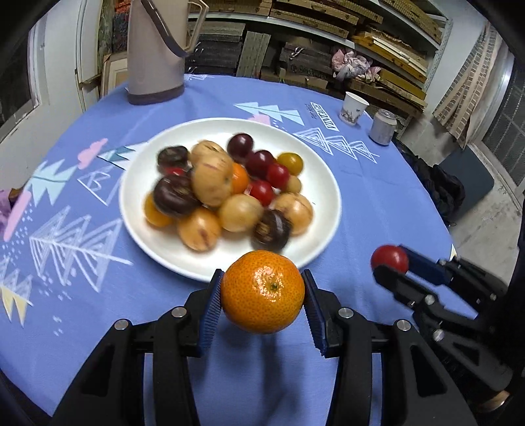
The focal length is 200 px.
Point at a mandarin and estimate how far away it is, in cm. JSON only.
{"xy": [262, 291], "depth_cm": 9.1}
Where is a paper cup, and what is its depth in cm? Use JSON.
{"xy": [354, 103], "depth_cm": 43.2}
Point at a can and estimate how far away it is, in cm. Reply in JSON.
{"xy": [382, 126], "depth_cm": 41.3}
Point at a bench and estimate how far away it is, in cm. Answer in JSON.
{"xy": [377, 203], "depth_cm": 29.7}
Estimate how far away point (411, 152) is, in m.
1.227
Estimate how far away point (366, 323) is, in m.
0.068
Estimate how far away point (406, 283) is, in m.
0.106
